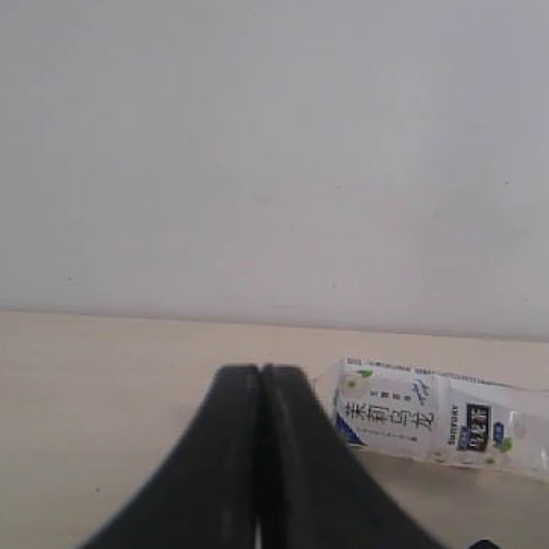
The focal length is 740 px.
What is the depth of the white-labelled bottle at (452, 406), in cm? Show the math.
Actual size ≈ 6.1 cm
Edges: (443, 463), (458, 375)
Apparent size = √((458 - 443)² + (463 - 375)²) = 89 px
Depth = focal length · actual size / apparent size = 740 · 6.1 / 89 = 50.7 cm
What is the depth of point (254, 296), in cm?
72.6
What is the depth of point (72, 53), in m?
0.632
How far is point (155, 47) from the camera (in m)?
0.638
